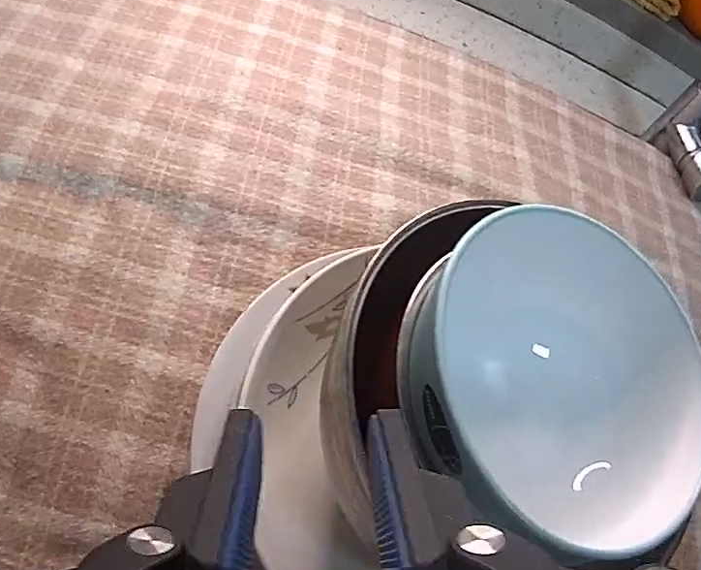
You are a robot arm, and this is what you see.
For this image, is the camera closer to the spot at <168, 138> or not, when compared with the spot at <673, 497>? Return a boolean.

False

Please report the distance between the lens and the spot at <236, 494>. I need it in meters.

0.091 meters

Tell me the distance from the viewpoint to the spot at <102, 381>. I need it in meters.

0.232 meters

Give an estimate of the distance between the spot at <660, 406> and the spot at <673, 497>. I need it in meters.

0.032 meters

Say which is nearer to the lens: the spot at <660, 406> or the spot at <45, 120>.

The spot at <660, 406>

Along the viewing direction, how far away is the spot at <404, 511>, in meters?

0.089 meters

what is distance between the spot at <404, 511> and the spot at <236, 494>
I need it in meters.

0.027 meters

